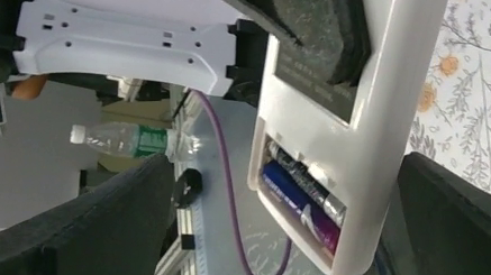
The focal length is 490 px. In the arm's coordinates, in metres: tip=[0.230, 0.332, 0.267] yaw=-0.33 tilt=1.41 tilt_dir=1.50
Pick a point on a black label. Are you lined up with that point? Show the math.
Black label: at (334, 97)
Where the gripper would land, going straight down: (289, 160)
Offset right in the image: about 0.033 m
Offset up in the image: about 0.008 m
Image right, in the arm's axes = (cos(yaw), sin(yaw)) = (cos(-0.33), sin(-0.33)) = (0.946, -0.324)
Image up, in the arm's axes = (-sin(yaw), cos(yaw)) = (0.324, 0.946)
Move = offset right * image right + offset up * image up = 0.033 * (0.946, -0.324) + 0.008 * (0.324, 0.946) = (0.034, -0.003) m
Target = tip + move = (0.230, 0.332) + (0.034, -0.003) = (0.264, 0.329) m
Length of the move = sqrt(0.034^2 + (-0.003)^2) = 0.034 m
Lined up (within 0.02 m)? 0.034 >= 0.02, so no
